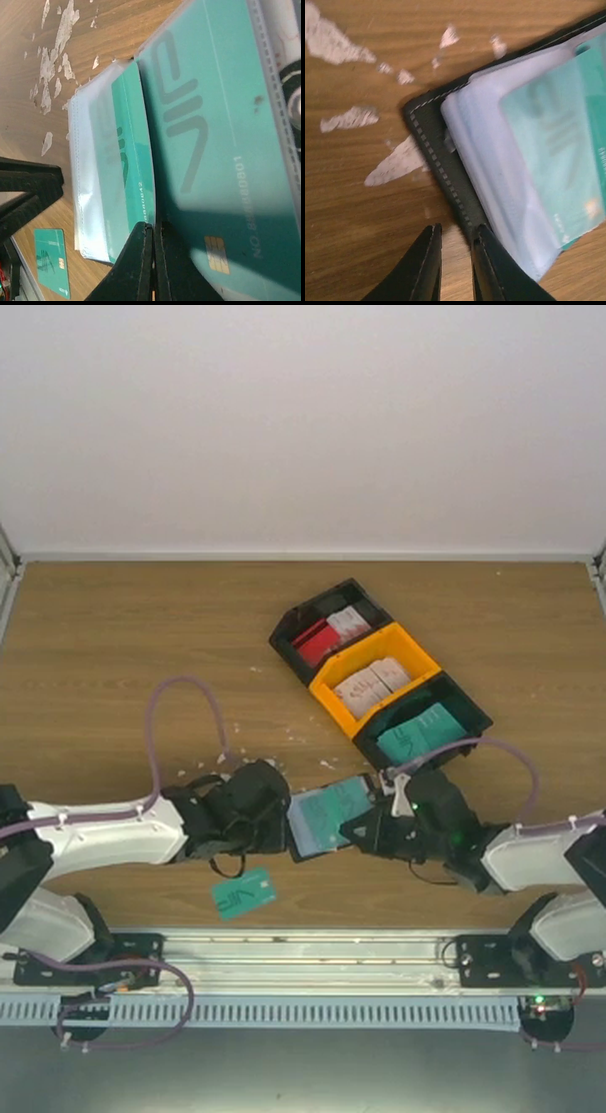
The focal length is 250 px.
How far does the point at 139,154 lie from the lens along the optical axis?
0.094 meters

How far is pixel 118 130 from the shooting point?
4.19 inches

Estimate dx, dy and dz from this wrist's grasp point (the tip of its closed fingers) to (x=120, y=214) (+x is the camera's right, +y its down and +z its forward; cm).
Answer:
(-1.5, -0.5, 1.3)

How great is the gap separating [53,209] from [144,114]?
0.163 meters

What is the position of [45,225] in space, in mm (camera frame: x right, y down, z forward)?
(-98, 71, 230)

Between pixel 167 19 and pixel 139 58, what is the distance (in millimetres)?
24

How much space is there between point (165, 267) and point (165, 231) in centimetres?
2.1

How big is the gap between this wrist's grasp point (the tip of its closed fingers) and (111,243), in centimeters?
3.2

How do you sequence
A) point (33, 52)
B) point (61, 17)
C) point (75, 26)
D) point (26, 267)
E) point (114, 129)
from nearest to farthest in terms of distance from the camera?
point (114, 129) < point (75, 26) < point (61, 17) < point (33, 52) < point (26, 267)

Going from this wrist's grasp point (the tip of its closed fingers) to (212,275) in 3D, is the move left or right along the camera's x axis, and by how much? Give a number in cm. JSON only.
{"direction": "right", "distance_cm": 1.7}

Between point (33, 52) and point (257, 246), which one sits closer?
point (257, 246)

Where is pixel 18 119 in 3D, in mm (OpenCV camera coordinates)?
(-167, -39, 308)

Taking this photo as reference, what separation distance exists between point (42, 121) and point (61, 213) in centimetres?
9.1

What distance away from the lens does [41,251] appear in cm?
24.1

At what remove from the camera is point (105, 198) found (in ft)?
0.390

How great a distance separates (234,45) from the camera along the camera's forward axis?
0.202 feet

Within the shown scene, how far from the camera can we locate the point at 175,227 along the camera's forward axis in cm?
8.6

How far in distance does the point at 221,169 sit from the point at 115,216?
0.205ft

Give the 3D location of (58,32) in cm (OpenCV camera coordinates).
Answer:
(-7.6, -9.7, 20.0)

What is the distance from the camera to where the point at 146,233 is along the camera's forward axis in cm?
8.3

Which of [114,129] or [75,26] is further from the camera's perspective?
[75,26]

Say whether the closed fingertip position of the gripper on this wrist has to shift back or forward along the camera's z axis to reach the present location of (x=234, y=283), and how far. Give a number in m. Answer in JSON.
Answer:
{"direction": "back", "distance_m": 0.029}

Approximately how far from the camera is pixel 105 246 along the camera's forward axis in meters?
0.122

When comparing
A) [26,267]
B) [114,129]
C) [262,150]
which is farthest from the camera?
[26,267]

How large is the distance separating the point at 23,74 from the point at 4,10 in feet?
0.510

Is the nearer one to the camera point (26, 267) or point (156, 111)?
point (156, 111)

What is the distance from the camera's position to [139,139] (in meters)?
0.093
